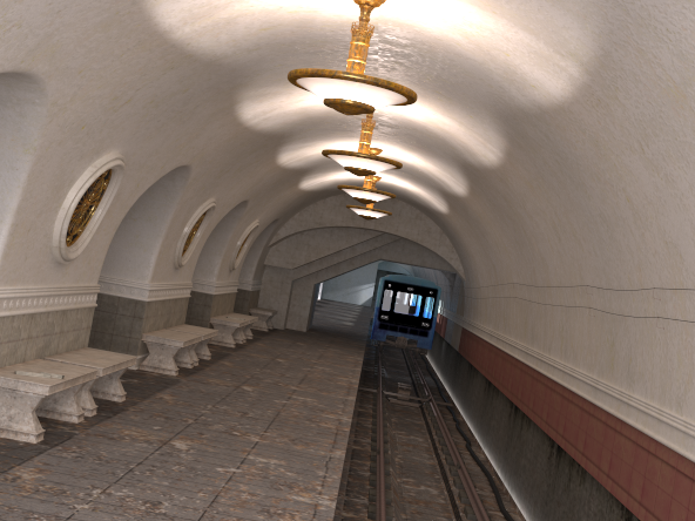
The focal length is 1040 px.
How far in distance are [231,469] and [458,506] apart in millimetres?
6145

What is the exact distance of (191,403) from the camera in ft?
41.0

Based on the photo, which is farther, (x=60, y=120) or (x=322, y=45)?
(x=322, y=45)

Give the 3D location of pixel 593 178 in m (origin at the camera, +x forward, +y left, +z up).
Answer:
(9.24, -2.18, 0.72)

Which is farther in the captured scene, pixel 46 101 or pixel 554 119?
pixel 554 119

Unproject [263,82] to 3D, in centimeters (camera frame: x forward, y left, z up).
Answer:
(1123, 91, 193)

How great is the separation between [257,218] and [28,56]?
50.1 feet

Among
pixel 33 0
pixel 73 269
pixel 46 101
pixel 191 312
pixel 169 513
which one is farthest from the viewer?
pixel 191 312

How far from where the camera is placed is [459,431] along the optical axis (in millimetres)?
21748

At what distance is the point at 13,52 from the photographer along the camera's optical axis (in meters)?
6.72

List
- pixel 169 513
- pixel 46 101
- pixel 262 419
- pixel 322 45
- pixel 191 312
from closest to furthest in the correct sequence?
pixel 169 513 → pixel 46 101 → pixel 322 45 → pixel 262 419 → pixel 191 312

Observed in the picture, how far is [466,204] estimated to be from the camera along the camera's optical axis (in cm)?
1866

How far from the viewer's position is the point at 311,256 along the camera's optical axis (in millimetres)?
28077

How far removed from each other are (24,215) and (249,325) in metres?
14.9

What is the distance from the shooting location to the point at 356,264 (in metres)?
29.6

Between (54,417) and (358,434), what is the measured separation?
32.3 feet

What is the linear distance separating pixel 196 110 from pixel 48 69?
379cm

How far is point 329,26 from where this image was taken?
29.9 feet

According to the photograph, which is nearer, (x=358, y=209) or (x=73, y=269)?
(x=73, y=269)

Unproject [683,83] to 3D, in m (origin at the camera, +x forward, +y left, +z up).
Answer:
(5.96, -1.92, 1.01)

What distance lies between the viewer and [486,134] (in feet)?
38.8

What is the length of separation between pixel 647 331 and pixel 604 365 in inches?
67.9

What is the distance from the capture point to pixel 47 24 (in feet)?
22.0
